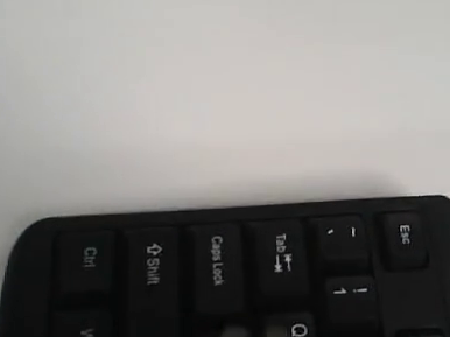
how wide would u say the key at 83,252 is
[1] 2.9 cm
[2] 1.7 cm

[2]

